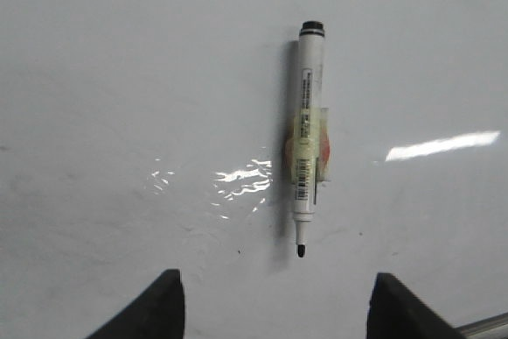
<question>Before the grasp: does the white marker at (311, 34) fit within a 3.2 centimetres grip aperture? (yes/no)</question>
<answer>yes</answer>
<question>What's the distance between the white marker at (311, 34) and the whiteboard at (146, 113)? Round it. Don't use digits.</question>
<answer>ten centimetres</answer>
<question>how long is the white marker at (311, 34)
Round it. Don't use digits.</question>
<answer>fourteen centimetres</answer>
